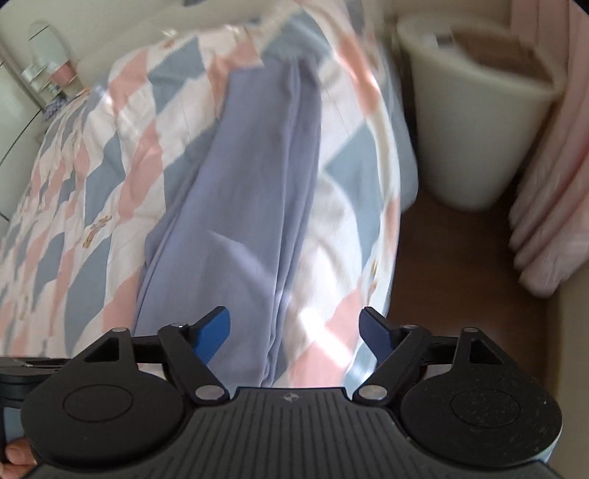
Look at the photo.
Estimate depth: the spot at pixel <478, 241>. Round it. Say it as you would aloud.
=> Seventy-three centimetres
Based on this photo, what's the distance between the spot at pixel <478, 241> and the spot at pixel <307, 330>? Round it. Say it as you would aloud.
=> Seventy-six centimetres
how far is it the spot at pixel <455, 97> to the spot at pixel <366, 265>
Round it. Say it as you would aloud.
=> Forty-nine centimetres
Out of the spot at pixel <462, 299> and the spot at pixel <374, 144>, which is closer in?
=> The spot at pixel <374, 144>
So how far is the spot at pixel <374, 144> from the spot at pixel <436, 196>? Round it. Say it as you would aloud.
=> Fifty-eight centimetres
